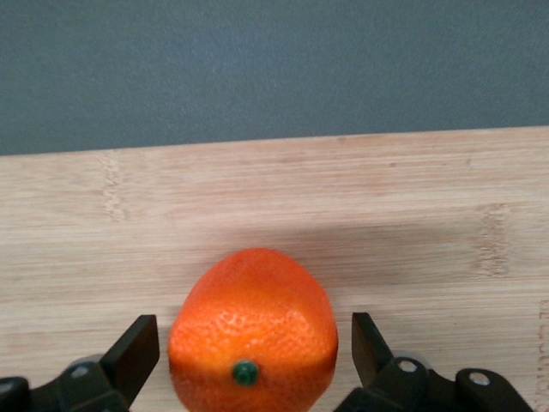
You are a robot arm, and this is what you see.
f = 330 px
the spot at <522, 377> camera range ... 0.170 metres
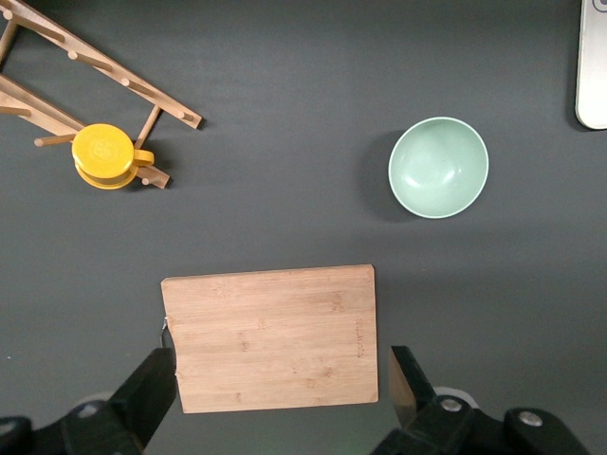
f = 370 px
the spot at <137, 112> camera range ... 0.527 metres
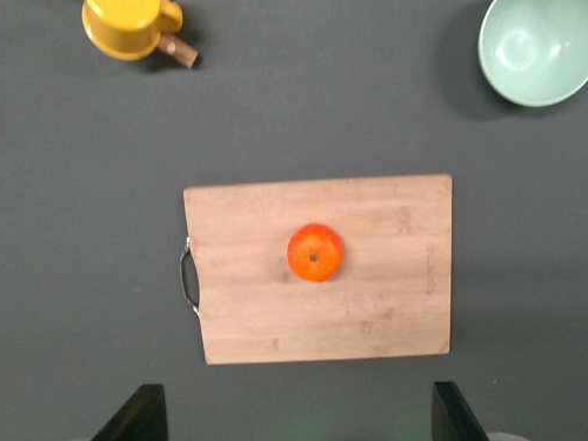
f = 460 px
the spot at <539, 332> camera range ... 0.586 metres
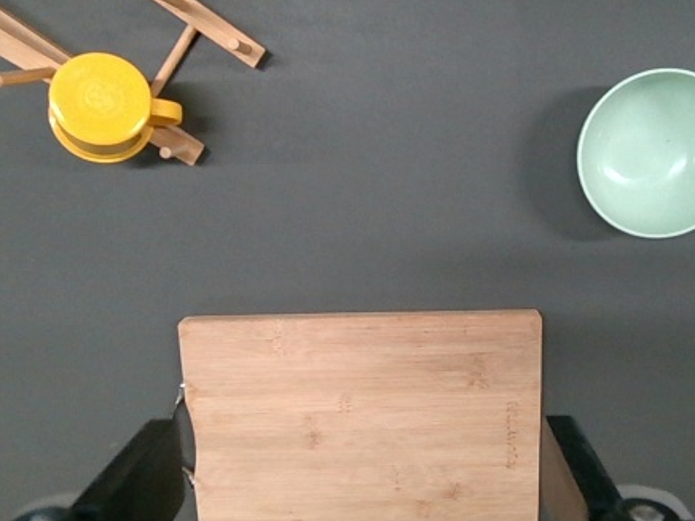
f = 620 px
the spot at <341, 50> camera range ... 0.520 metres
